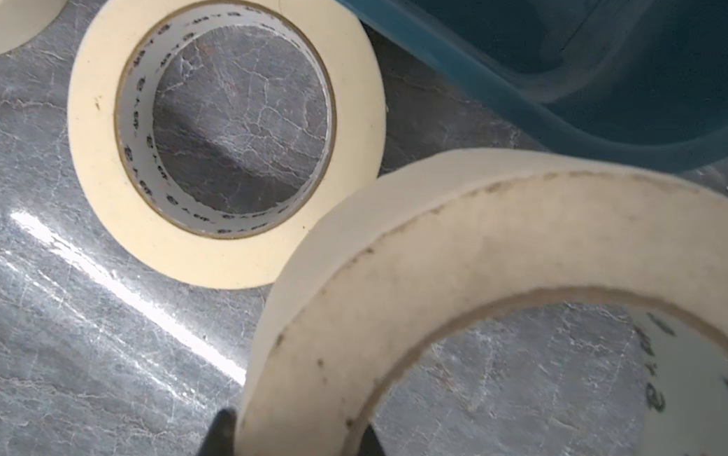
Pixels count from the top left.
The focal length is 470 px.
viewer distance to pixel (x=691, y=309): 91 millimetres
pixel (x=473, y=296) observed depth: 84 millimetres
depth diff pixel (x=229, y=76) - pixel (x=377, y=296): 109 millimetres
